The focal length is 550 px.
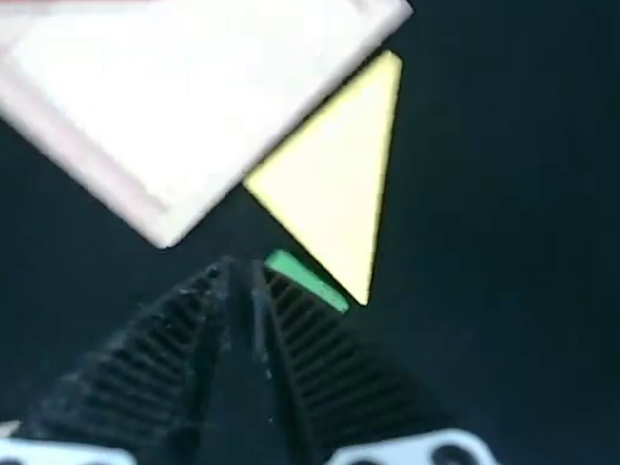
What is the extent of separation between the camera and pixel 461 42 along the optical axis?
206 millimetres

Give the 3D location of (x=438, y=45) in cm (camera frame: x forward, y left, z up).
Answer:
(20.5, -4.7, 6.9)

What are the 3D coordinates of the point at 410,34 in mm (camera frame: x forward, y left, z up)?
(202, -37, 72)

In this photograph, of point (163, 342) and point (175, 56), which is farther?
point (175, 56)

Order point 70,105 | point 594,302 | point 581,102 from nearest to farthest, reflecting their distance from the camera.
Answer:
point 70,105 < point 581,102 < point 594,302

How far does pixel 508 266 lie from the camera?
23.9 centimetres

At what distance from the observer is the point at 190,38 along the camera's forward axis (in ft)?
0.622

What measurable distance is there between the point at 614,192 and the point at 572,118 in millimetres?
38

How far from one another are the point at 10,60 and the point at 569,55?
0.203 metres

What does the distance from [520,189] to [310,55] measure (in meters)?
0.101

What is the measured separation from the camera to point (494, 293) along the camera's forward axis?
24.2 cm

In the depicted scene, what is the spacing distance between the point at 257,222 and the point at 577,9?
144 mm

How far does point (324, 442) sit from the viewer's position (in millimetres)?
84

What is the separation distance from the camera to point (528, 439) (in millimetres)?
270

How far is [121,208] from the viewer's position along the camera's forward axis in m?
0.204

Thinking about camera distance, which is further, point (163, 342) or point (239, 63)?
point (239, 63)

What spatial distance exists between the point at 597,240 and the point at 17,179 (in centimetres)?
23.2

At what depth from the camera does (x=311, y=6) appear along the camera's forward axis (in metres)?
0.192

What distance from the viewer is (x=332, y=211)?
0.219 metres

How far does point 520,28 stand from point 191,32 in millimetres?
121

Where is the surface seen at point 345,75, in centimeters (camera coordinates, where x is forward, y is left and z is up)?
(20.2, -1.3, 5.8)

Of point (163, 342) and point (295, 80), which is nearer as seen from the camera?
point (163, 342)

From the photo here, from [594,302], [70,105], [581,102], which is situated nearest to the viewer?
[70,105]
